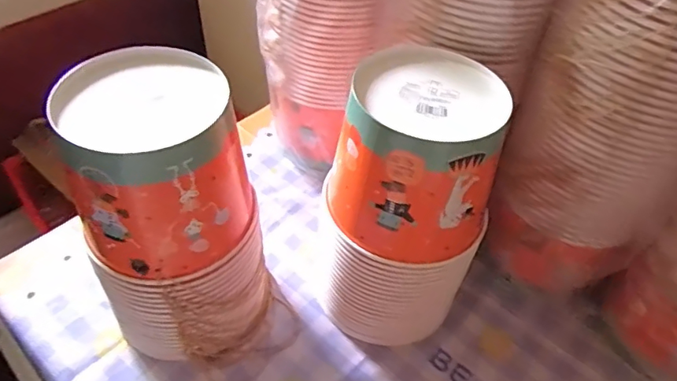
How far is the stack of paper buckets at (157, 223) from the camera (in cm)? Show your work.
Edges: (123, 49), (201, 359)
Real size ~ 29.8 cm
Size in the image = sqrt((201 - 123)**2 + (359 - 49)**2) = 320 px
Focal length ~ 520 px
Distance from the camera = focal length * real size / size in the image = 520 * 29.8 / 320 = 48.4 cm
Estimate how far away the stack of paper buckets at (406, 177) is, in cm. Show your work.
Edges: (447, 49), (368, 341)
Real size ~ 30.1 cm
Size in the image = sqrt((447 - 368)**2 + (341 - 49)**2) = 302 px
Distance from the camera = focal length * real size / size in the image = 520 * 30.1 / 302 = 51.8 cm
